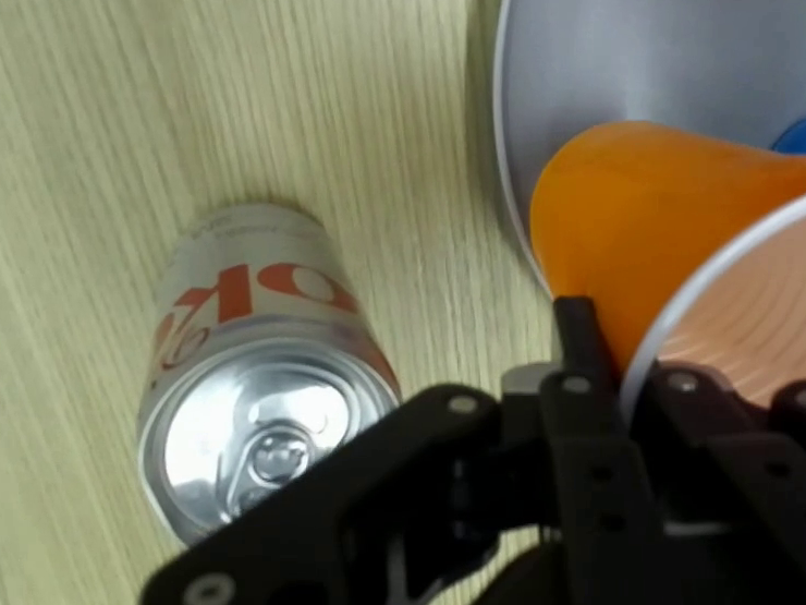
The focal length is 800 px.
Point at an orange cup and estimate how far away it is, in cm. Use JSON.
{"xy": [644, 209], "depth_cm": 16.1}
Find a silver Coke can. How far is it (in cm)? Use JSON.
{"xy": [252, 256], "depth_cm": 19.8}
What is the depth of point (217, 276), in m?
0.190
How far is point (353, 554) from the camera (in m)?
0.096
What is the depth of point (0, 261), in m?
0.241
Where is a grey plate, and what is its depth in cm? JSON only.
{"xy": [622, 24], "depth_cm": 26.0}
